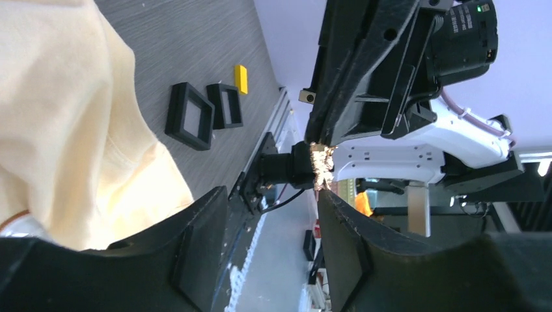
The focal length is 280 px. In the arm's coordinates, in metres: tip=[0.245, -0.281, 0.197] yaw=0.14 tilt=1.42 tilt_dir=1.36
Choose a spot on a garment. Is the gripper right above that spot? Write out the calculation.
Garment: at (90, 175)
Where the gripper would land: (54, 209)
Offset right in the image ~ -0.026 m (measured in the arm's xy plane; from this camera angle, the point appears right of the landing spot)
Offset up in the image ~ 0.013 m
Image right, in the arm's axes = (cos(yaw), sin(yaw)) = (cos(0.14), sin(0.14)) = (0.990, 0.140)
Image up, in the arm's axes = (-sin(yaw), cos(yaw)) = (-0.140, 0.990)
Move = offset right * image right + offset up * image up = -0.026 * (0.990, 0.140) + 0.013 * (-0.140, 0.990) = (-0.028, 0.009) m
Target = tip + move = (0.245, -0.281) + (-0.028, 0.009) = (0.217, -0.272) m
Length of the move = sqrt((-0.028)**2 + 0.009**2) = 0.029 m
Lined up (within 0.02 m)? 0.029 >= 0.02, so no
